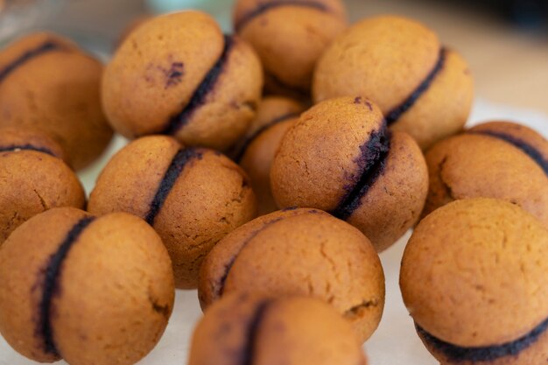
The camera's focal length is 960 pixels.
### Which is the far one, the round cookie at pixel (299,264) or the smooth cookie top at pixel (160,70)?
smooth cookie top

### Distance from the smooth cookie top at pixel (160,70) to the round cookie at pixel (299,264), in cm? A rough figure will do.
6

